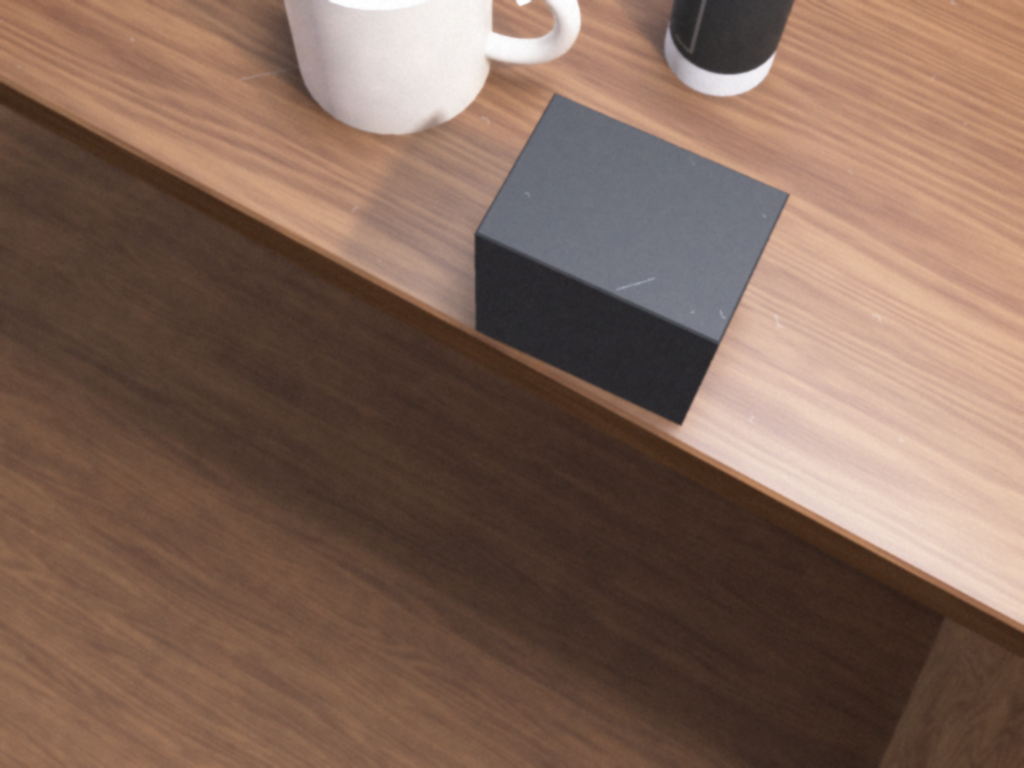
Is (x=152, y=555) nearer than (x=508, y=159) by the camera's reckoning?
No

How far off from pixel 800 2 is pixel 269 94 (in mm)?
234

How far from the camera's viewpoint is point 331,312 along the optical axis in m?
1.24

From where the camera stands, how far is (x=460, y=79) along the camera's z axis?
49.7 cm

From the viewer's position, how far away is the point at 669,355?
0.42 meters

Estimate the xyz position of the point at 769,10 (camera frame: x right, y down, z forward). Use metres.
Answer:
(0.099, -0.143, 0.473)

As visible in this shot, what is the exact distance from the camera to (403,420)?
3.950 feet

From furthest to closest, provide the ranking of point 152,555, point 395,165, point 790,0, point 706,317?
point 152,555 > point 395,165 > point 790,0 > point 706,317

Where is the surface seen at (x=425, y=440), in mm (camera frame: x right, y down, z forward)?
(-84, 55, 1197)

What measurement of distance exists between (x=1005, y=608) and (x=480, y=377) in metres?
0.81

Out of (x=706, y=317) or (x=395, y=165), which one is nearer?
(x=706, y=317)

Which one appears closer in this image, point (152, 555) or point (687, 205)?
point (687, 205)

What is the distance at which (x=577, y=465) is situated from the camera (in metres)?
1.19

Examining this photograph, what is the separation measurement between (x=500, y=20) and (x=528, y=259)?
0.575ft

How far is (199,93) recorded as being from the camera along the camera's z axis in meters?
0.52

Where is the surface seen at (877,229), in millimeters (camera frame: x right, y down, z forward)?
(149, -63, 502)

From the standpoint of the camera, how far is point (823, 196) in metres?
0.51

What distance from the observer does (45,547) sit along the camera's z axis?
115.2 centimetres

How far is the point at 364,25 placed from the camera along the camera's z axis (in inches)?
17.57

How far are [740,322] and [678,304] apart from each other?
0.10 meters

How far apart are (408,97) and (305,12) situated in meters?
0.05

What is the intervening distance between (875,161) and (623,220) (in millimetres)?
160

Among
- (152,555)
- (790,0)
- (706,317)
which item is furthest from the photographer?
(152,555)
